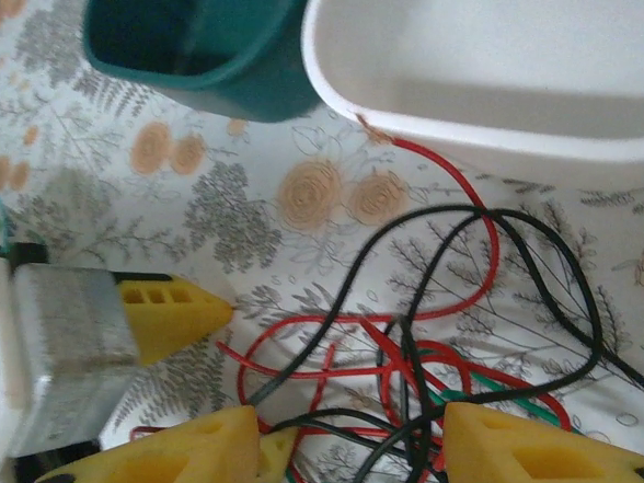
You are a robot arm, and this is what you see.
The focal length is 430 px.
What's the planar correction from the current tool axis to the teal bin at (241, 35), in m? You'd move 0.068 meters to the left and 0.089 meters up.
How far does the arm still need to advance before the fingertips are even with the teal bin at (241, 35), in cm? 24.9 centimeters or so.
